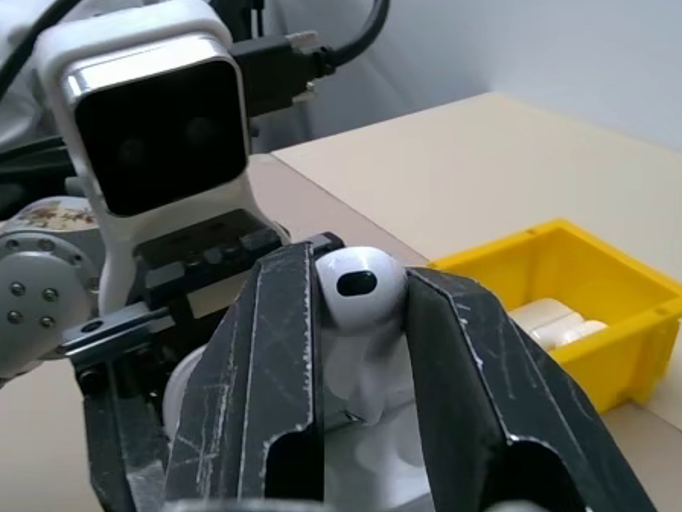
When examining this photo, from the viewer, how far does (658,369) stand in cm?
34.2

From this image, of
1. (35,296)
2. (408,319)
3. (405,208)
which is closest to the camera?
(408,319)

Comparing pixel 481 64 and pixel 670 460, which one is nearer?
pixel 670 460

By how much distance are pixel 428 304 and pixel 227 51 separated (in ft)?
0.29

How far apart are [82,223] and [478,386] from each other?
198 mm

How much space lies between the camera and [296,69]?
16.6cm

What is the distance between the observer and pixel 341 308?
0.09 metres

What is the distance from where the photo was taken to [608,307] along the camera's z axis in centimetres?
39.7

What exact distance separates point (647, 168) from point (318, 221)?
37.1 cm

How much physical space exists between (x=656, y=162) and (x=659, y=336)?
0.42 metres

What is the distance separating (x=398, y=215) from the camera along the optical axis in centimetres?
60.9

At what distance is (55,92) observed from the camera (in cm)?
13.2

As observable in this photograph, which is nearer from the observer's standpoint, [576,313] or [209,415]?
[209,415]

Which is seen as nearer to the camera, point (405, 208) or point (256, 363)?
point (256, 363)

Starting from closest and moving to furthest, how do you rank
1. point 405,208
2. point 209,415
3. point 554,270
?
point 209,415
point 554,270
point 405,208

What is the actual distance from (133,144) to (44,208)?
12.3 cm

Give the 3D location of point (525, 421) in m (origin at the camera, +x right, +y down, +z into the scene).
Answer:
(0.019, 0.017, 0.063)

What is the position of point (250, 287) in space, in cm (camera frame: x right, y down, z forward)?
(-1.2, 0.4, 8.0)

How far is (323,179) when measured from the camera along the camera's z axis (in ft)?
2.31

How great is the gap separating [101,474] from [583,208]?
0.57 metres

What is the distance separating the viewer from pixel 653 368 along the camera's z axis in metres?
0.34

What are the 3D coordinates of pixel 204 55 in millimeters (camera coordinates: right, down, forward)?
(-31, -45, 134)

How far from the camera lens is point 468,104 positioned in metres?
0.90
